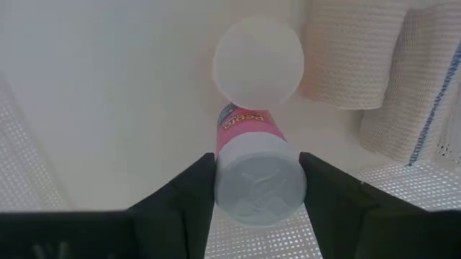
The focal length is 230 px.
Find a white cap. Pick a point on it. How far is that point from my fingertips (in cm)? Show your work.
Where the fingertips would meet: pixel (252, 170), depth ≈ 10.9 cm
White cap: pixel (258, 60), depth ≈ 10.1 cm
Forward = object depth - fingertip depth = 10.1 - 10.9 = -0.8 cm
Right of the fingertips ≈ 0.2 cm
Down from the fingertips ≈ -4.9 cm
Total distance = sqrt(forward^2 + right^2 + down^2) = sqrt((-0.8)^2 + 0.2^2 + (-4.9)^2) = 5.0 cm
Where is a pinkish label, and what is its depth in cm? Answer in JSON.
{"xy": [240, 121], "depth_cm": 11.0}
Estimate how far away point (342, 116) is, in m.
0.18
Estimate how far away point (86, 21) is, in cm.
14.7
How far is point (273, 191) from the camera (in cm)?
8.3
